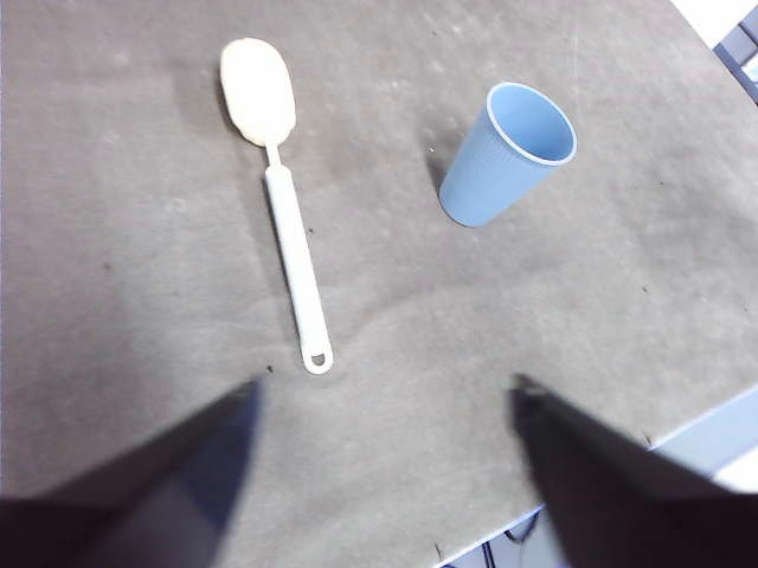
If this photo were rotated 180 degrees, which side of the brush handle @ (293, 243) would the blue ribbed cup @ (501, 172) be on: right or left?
left
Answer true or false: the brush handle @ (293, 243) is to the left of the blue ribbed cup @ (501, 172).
true
